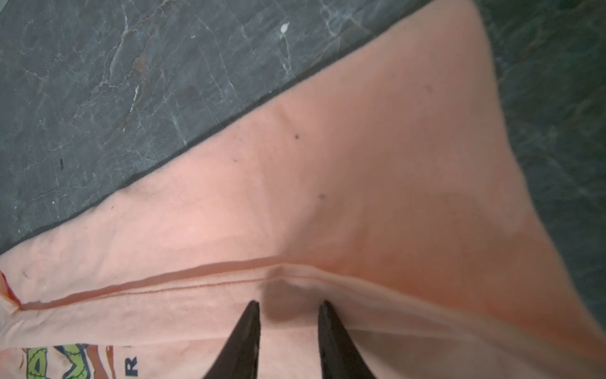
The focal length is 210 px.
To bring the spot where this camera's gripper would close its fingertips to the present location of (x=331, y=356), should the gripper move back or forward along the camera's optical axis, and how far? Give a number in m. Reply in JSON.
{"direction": "back", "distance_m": 0.027}

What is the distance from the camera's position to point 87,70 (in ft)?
0.543

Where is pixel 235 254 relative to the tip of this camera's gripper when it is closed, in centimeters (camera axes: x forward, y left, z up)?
(1.9, 2.8, 1.8)

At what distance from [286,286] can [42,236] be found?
0.256 meters

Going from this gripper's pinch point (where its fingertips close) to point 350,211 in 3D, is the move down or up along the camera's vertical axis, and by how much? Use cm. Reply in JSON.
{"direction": "up", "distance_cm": 4.2}

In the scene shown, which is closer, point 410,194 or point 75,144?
point 410,194

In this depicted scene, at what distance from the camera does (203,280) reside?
4.75 inches

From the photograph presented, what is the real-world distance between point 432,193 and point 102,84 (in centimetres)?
22.3

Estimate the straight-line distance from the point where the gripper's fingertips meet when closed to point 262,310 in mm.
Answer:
19

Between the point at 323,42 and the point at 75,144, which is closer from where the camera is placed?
the point at 323,42

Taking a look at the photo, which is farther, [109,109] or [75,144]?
[75,144]

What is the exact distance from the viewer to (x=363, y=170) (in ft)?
0.288

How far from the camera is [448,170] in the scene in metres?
0.076

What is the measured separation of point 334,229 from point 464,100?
0.065 meters

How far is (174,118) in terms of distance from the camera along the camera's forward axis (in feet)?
0.428

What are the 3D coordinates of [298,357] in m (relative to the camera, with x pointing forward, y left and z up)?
(0.100, -0.004, -0.074)

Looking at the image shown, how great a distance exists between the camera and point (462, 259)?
0.075m

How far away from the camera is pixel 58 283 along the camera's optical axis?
18.5 centimetres

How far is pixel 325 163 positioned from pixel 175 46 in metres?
0.115

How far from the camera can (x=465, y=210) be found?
0.245 feet

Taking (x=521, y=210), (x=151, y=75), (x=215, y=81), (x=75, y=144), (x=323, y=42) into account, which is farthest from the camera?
(x=75, y=144)

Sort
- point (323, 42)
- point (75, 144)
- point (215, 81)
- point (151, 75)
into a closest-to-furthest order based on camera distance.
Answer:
point (323, 42) < point (215, 81) < point (151, 75) < point (75, 144)

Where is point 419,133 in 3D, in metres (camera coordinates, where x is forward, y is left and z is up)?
(0.080, -0.048, 0.020)

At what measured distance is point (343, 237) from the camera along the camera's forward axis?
0.092m

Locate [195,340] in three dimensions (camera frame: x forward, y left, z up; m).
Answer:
(0.126, 0.056, -0.083)

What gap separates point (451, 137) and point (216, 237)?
0.114m

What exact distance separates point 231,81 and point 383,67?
0.246 ft
